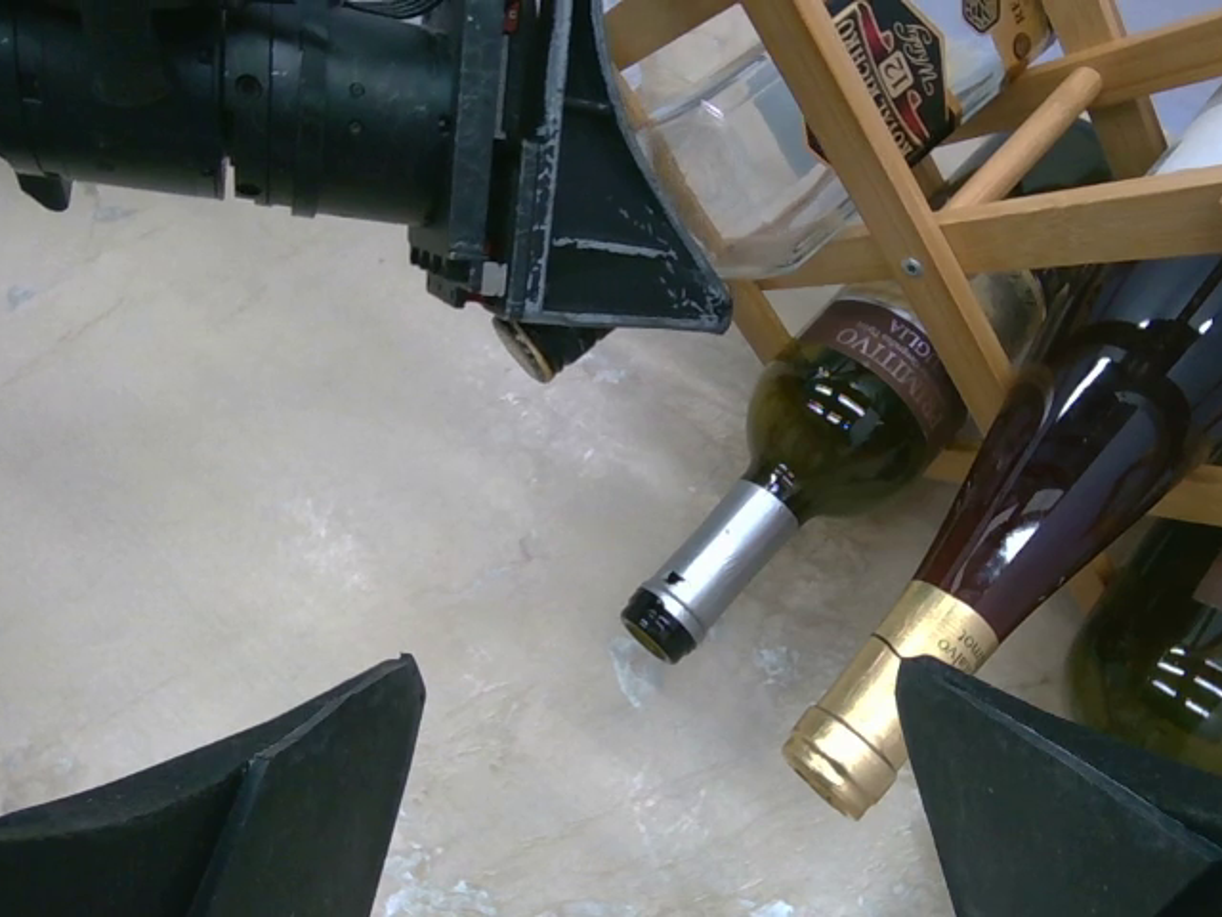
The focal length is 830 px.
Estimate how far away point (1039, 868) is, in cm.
9.2
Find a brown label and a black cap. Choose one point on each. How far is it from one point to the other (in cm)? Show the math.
Brown label: pixel (862, 329), depth ≈ 30.7 cm
Black cap: pixel (653, 625), depth ≈ 28.5 cm
Offset in the image plane ≈ 13.0 cm
Depth offset = 30.7 − 28.5 = 2.2 cm
Straight-line distance = √(offset in the image plane² + depth offset²) = √(13.0² + 2.2²) = 13.2 cm
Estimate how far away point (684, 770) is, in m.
0.35
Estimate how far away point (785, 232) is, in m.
0.28
